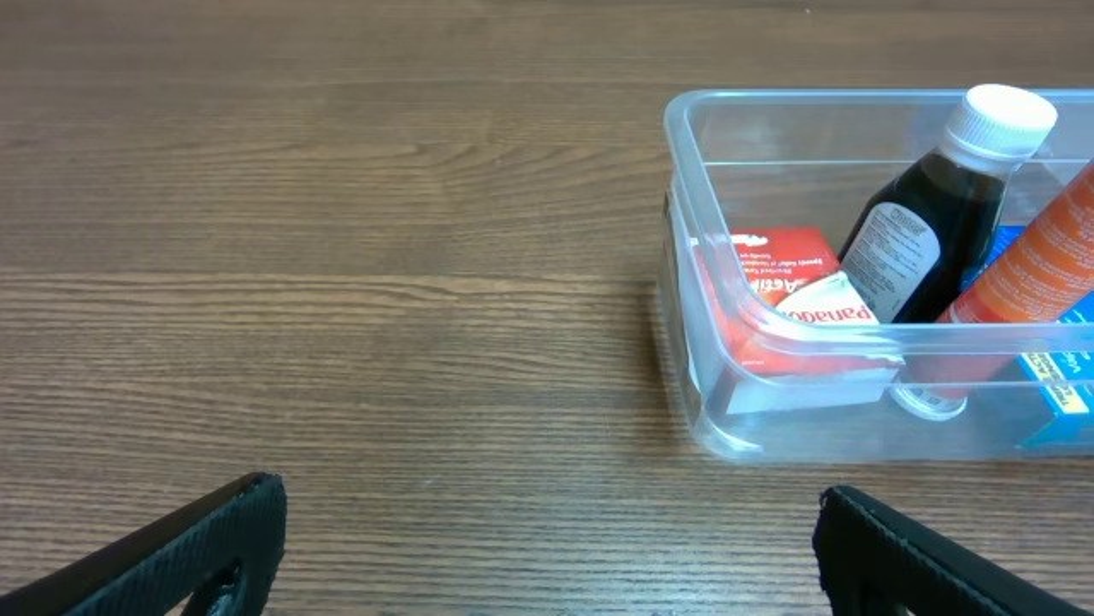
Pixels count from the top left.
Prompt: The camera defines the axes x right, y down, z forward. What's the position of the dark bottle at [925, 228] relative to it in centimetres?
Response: (15.4, -3.4, 22.7)

